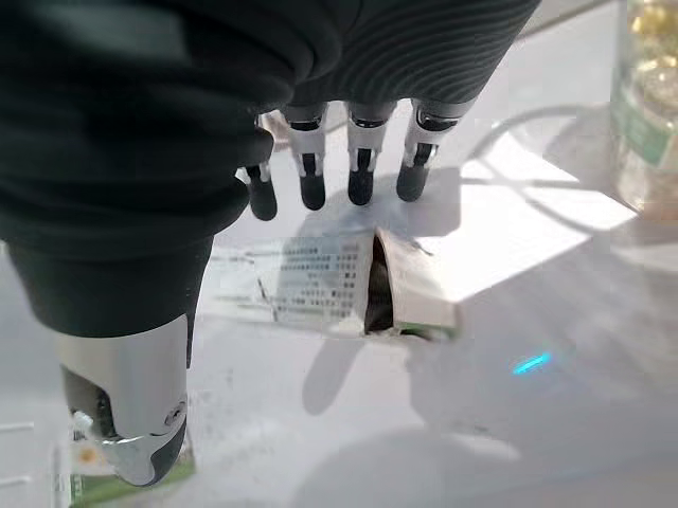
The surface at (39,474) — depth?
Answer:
8.3 in
